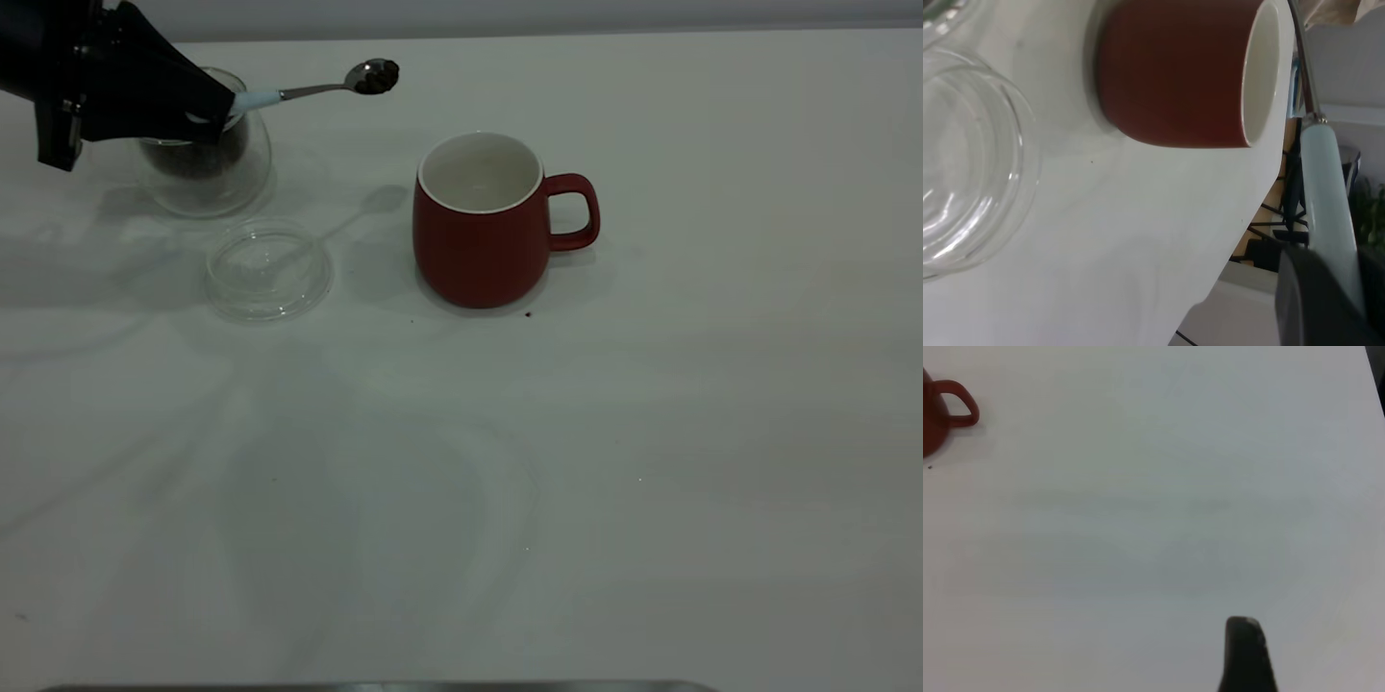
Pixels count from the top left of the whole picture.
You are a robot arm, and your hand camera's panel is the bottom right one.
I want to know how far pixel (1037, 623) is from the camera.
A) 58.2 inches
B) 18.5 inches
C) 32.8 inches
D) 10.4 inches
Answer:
B
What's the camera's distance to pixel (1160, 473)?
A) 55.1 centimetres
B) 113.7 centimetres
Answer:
A
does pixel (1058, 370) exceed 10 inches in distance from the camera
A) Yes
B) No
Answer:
A
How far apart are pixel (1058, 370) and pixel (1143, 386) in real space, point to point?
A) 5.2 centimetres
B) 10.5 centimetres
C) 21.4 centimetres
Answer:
B
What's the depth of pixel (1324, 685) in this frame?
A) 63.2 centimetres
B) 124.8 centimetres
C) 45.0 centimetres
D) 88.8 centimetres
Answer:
C
